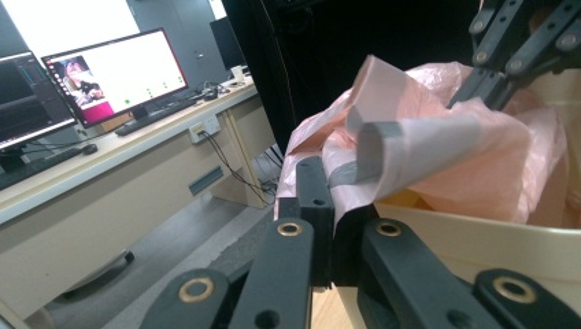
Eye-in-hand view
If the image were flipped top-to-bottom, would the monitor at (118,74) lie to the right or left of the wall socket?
left
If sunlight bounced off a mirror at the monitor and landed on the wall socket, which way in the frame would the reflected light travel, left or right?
right
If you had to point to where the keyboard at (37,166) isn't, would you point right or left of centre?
right
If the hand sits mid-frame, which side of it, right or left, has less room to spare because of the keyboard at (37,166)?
left
